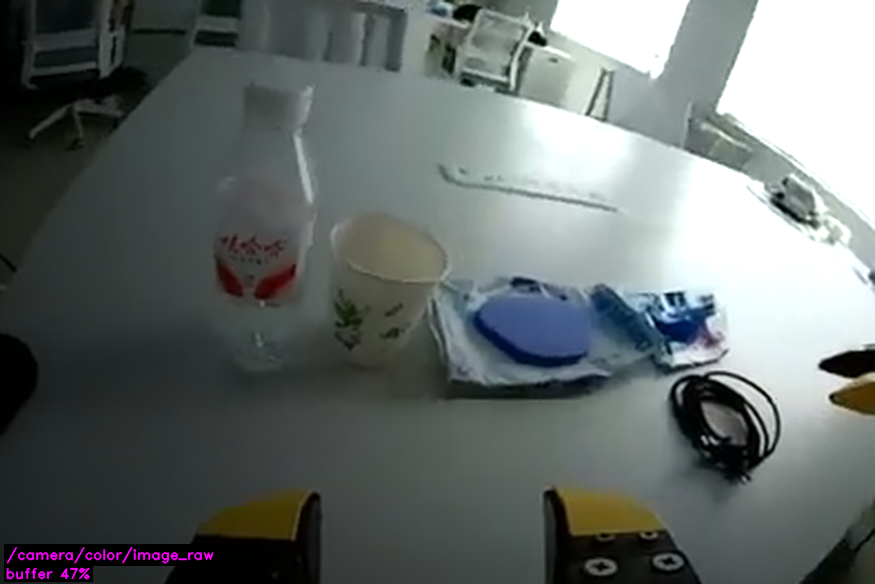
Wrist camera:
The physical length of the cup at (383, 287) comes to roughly 3.7 in.
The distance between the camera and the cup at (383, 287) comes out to 10.3 in.
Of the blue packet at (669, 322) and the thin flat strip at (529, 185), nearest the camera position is the blue packet.
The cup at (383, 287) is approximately 2.5 in in width.
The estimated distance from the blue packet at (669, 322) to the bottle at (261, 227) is 14.8 in.
